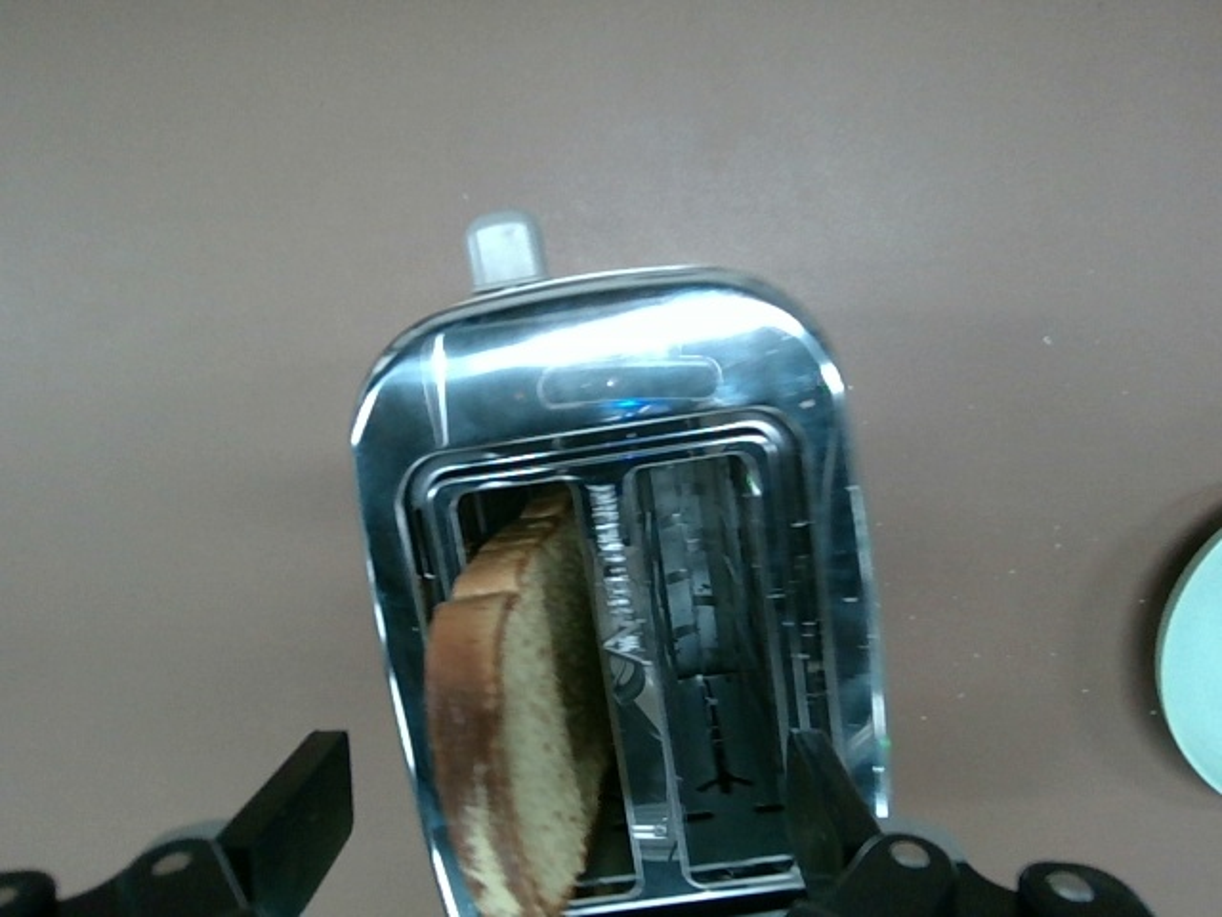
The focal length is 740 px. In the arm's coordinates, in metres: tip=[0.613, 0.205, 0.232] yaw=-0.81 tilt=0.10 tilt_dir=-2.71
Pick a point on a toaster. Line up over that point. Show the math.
Toaster: pixel (673, 396)
Where the gripper would land: (590, 632)
Gap right in the image ≈ 0.025 m
Gap up in the image ≈ 0.073 m
Image right, in the arm's axes = (cos(yaw), sin(yaw)) = (cos(-0.81), sin(-0.81)) = (0.689, -0.724)
Image up, in the arm's axes = (-sin(yaw), cos(yaw)) = (0.724, 0.689)
Move = gap right × image right + gap up × image up = 0.025 × (0.689, -0.724) + 0.073 × (0.724, 0.689) = (0.070, 0.032) m
Goal = tip + move = (0.613, 0.205) + (0.070, 0.032) = (0.683, 0.237) m
Distance to move = √(0.070² + 0.032²) = 0.077 m
Lined up already (within 0.02 m)? 0.077 ≥ 0.02, so no
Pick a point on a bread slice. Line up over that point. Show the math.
Bread slice: pixel (520, 734)
Where the gripper would land: (590, 632)
Gap right in the image ≈ -0.018 m
Gap up in the image ≈ -0.019 m
Image right, in the arm's axes = (cos(yaw), sin(yaw)) = (cos(-0.81), sin(-0.81)) = (0.689, -0.724)
Image up, in the arm's axes = (-sin(yaw), cos(yaw)) = (0.724, 0.689)
Move = gap right × image right + gap up × image up = -0.018 × (0.689, -0.724) + (-0.019) × (0.724, 0.689) = (-0.026, 0.000) m
Goal = tip + move = (0.613, 0.205) + (-0.026, 0.000) = (0.587, 0.205) m
Distance to move = √((-0.026)² + 0.000²) = 0.026 m
Lined up already (within 0.02 m)? 0.026 ≥ 0.02, so no
